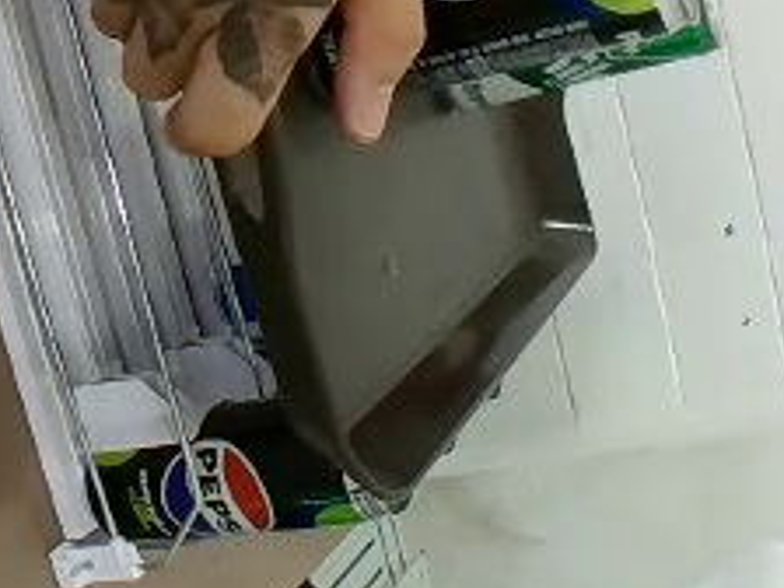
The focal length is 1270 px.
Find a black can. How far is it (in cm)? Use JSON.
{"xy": [246, 477], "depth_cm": 49.9}
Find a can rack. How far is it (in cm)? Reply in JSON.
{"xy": [106, 250], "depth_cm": 57.8}
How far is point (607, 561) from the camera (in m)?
2.231
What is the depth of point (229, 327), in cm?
66.2
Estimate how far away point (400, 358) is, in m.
0.528
